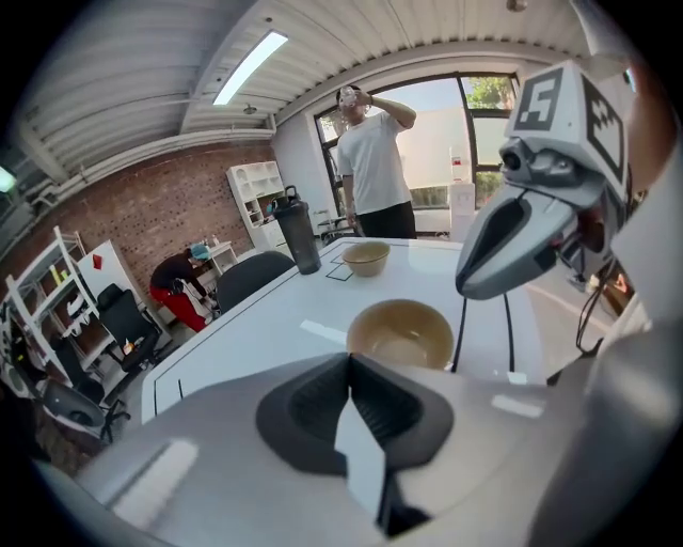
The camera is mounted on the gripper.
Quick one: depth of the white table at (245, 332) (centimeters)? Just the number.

29

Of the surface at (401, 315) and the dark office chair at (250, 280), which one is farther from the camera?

dark office chair at (250, 280)

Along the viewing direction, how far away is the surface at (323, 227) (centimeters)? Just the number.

315

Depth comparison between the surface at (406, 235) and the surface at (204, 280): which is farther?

surface at (204, 280)

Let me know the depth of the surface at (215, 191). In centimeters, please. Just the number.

219

